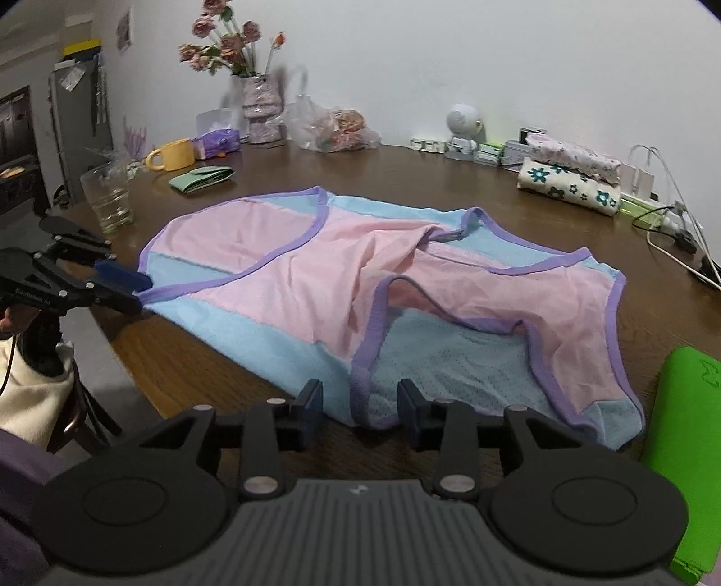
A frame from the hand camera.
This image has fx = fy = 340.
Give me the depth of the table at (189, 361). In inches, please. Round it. 8in.
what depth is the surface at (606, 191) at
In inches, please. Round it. 16in.
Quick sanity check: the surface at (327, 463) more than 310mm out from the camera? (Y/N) N.
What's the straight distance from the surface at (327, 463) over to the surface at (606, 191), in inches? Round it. 22in.
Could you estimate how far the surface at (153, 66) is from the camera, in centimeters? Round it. 133cm.
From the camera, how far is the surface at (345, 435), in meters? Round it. 0.16m.
